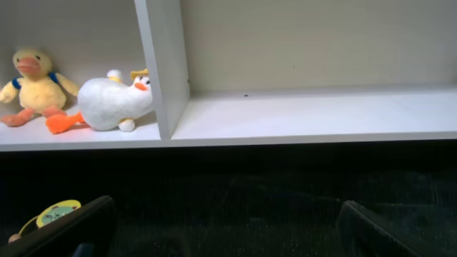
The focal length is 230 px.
If the gripper swept sideways toward the white duck plush, which of its sides, left or right, would the gripper reach first, as seen from the camera? Format: JSON
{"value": "right"}
Picture this frame reflected across its horizontal center line. On which side of the white duck plush, left or right, does the yellow duck land? Format: JSON
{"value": "left"}
Seen from the wrist camera, if the yellow duck were carried over to a box held by the gripper, which way would the yellow duck move, left or right? Format: JSON
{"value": "right"}
